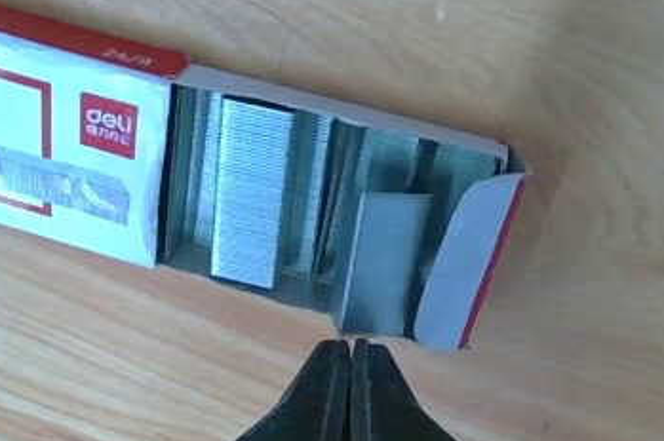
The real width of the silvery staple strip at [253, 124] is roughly 12 millimetres.
